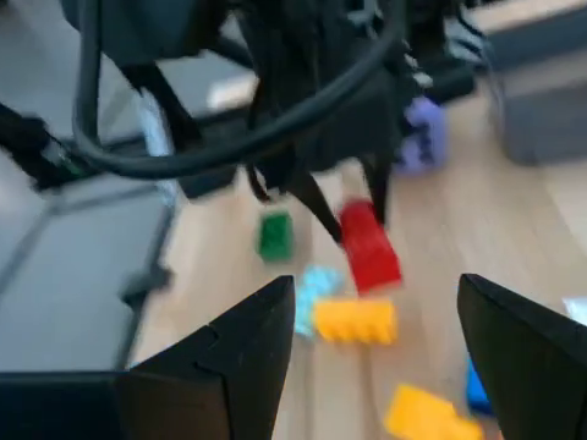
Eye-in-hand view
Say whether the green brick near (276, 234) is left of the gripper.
Yes.
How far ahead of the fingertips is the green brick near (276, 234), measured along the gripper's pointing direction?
0.278 m.
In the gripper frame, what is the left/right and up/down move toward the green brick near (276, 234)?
Left by 0.072 m, down by 0.098 m.
